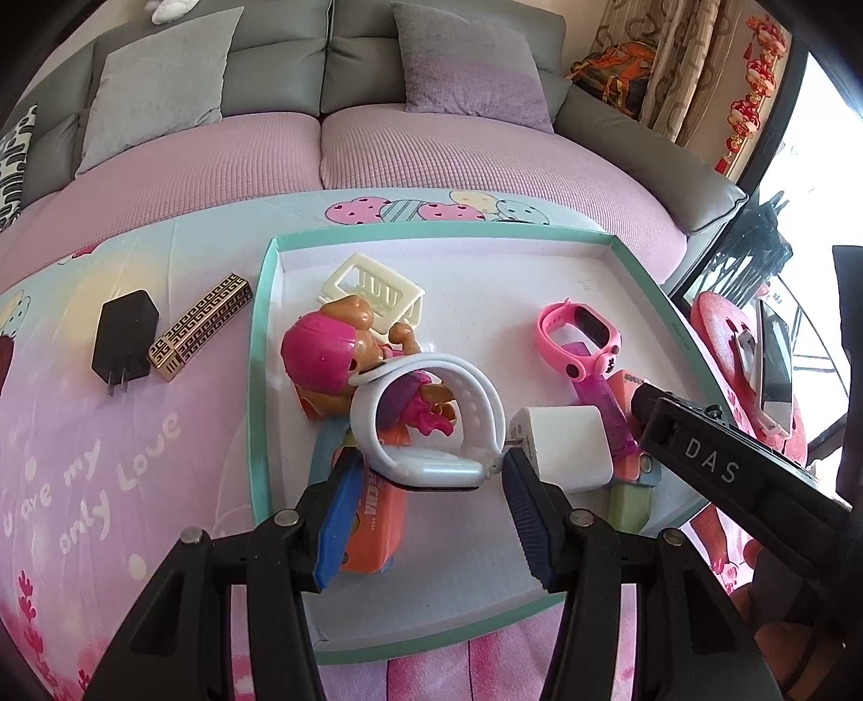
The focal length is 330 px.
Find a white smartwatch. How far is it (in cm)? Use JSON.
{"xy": [415, 468], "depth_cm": 10.0}
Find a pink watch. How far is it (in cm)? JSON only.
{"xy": [582, 317], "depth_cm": 20.1}
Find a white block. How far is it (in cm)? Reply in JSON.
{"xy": [564, 444], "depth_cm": 14.0}
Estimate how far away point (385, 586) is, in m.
0.120
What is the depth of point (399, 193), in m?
0.303
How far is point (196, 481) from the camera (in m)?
0.127
